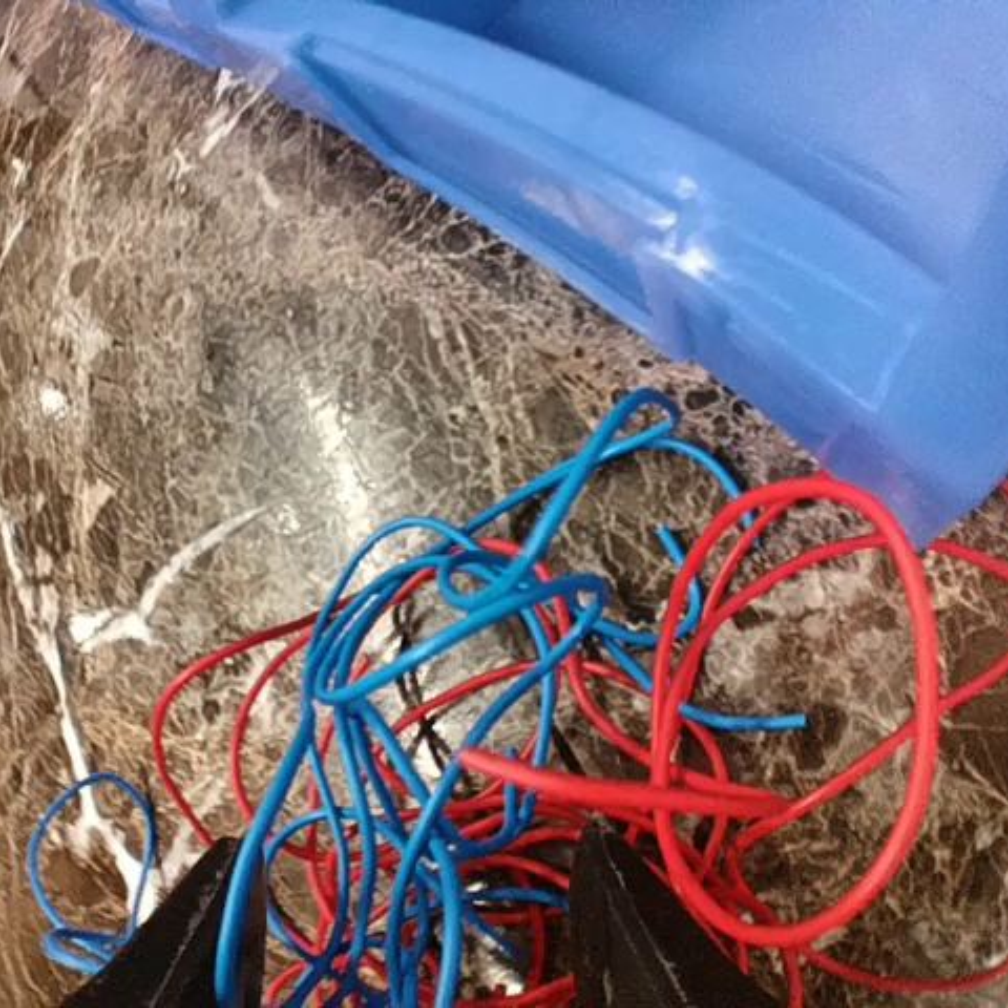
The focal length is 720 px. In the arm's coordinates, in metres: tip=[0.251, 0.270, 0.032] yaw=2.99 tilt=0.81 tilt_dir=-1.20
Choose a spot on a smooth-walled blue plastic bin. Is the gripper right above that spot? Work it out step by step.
Smooth-walled blue plastic bin: at (876, 309)
Going straight down, the gripper lands at: (460, 850)
Error right in the picture ≈ 0.061 m
Error up in the picture ≈ 0.057 m
Picture right, in the arm's axes = (cos(yaw), sin(yaw)) = (cos(2.99), sin(2.99)) = (-0.989, 0.151)
Picture up, in the arm's axes = (-sin(yaw), cos(yaw)) = (-0.151, -0.989)
Move = error right × picture right + error up × picture up = 0.061 × (-0.989, 0.151) + 0.057 × (-0.151, -0.989) = (-0.069, -0.047) m
Target = tip + move = (0.251, 0.270) + (-0.069, -0.047) = (0.182, 0.223) m
Length of the move = √((-0.069)² + (-0.047)²) = 0.083 m
Lined up (within 0.02 m)? 0.083 ≥ 0.02, so no
